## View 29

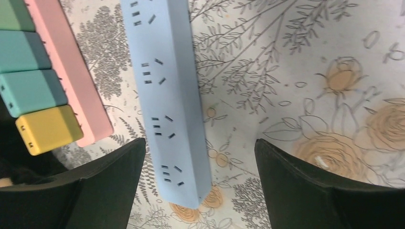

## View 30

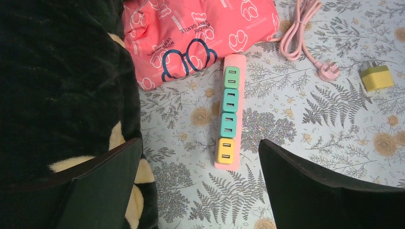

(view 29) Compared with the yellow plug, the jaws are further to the right in the image.
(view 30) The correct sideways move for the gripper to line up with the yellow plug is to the right.
